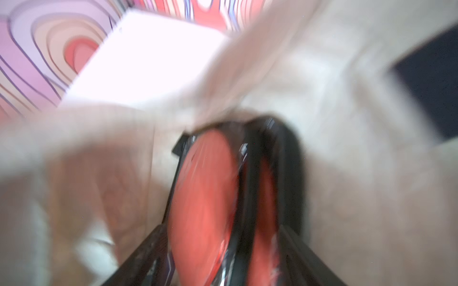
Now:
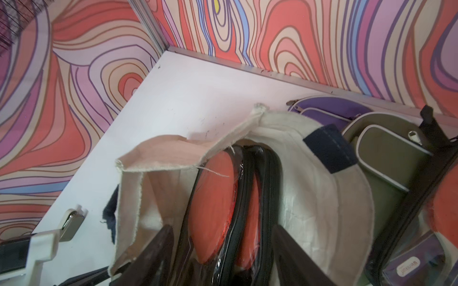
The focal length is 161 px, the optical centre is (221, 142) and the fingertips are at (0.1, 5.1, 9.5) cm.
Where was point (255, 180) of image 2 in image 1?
[265, 174]
